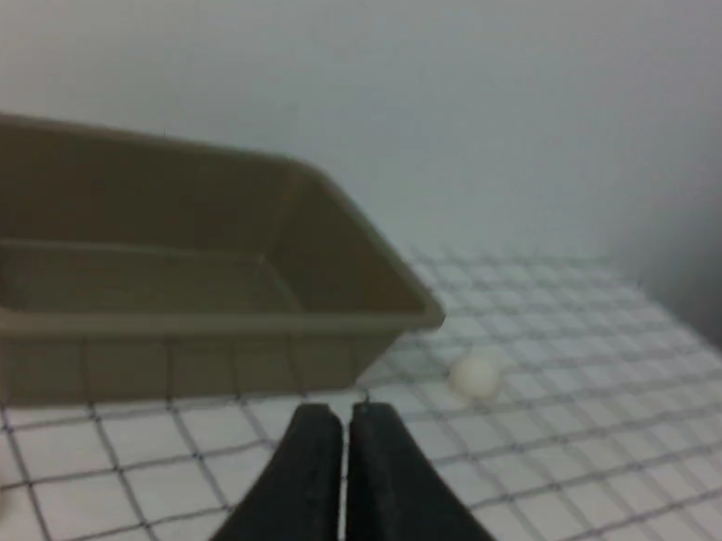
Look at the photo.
- the spot at pixel <0, 64> z-depth: 53.3 centimetres.
- nearer the camera, the spot at pixel <304, 335> or the spot at pixel <587, 421>: The spot at pixel <304, 335>.
- the spot at pixel <200, 149> observed depth: 61.4 centimetres.
- camera depth of the spot at pixel <301, 365>: 53.0 centimetres.
- far object the spot at pixel <558, 193> vs the spot at pixel <249, 202>: The spot at pixel <558, 193>.
- range the spot at pixel <249, 202> to the spot at pixel <0, 64>: 20.7 centimetres.
- dist the spot at pixel <558, 193> to the spot at pixel <304, 335>: 44.3 centimetres.
